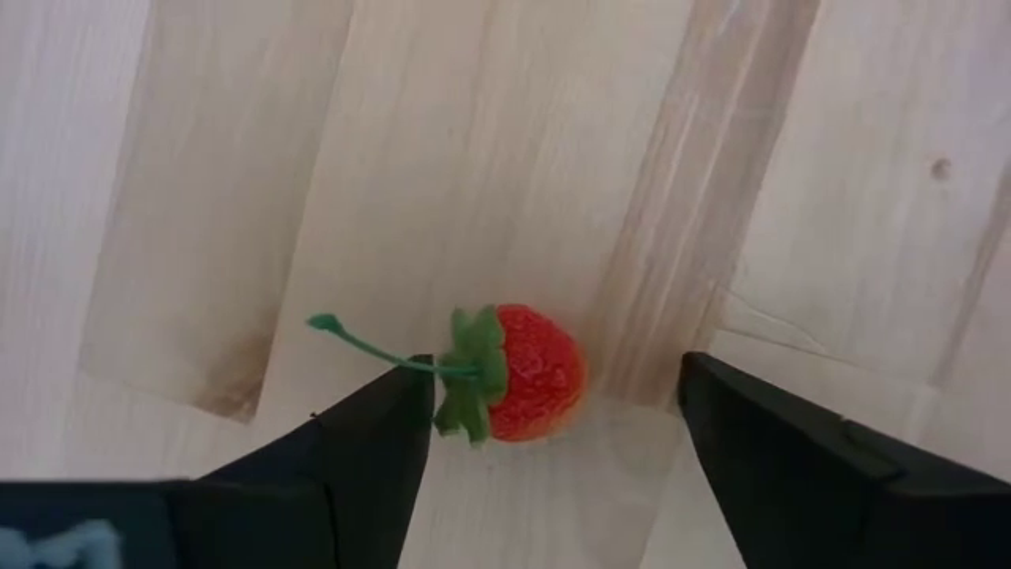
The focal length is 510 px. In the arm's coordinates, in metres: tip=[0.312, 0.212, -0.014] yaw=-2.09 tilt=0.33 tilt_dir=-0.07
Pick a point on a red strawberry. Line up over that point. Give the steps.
Red strawberry: at (529, 375)
Where the gripper would land: (557, 376)
Gap right in the image ~ -0.004 m
Gap up in the image ~ 0.003 m
Image right, in the arm's axes = (cos(yaw), sin(yaw)) = (cos(-2.09), sin(-2.09)) = (-0.496, -0.868)
Image up, in the arm's axes = (-sin(yaw), cos(yaw)) = (0.868, -0.496)
Move = gap right * image right + gap up * image up = -0.004 * (-0.496, -0.868) + 0.003 * (0.868, -0.496) = (0.005, 0.002) m
New position = tip + move = (0.312, 0.212) + (0.005, 0.002) = (0.317, 0.214) m
Distance to move = sqrt(0.005**2 + 0.002**2) = 0.005 m
Lined up before moving (within 0.02 m)? 0.005 < 0.02, so yes
